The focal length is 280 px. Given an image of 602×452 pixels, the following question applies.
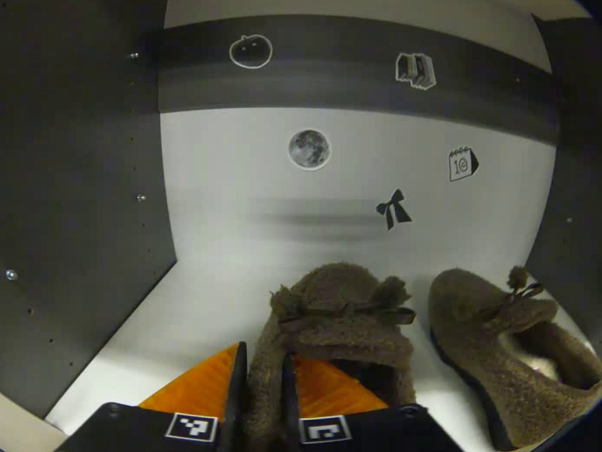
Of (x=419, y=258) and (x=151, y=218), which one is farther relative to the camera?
(x=419, y=258)

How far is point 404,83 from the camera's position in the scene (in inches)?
8.87

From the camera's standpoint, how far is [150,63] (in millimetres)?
199

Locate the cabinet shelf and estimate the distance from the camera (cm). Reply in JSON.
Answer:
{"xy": [173, 316], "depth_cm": 22.3}

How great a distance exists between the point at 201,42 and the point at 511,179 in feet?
1.258

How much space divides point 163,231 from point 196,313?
0.358 ft

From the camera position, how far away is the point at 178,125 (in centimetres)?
24.2

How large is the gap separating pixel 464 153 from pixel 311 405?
294 millimetres

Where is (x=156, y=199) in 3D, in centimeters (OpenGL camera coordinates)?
(-14.8, 3.2, -25.7)

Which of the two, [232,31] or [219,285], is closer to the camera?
[232,31]

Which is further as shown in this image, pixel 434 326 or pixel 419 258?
pixel 419 258

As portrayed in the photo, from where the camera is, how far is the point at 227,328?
21.8 cm

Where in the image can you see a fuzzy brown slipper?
(334,325)

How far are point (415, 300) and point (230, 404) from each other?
0.248 m

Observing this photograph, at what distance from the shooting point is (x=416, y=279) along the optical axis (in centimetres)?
31.3

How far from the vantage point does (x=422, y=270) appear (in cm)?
31.7

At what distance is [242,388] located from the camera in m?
0.094

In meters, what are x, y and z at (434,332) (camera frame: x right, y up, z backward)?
(0.117, -0.102, -0.204)

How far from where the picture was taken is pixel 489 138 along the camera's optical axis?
0.805ft
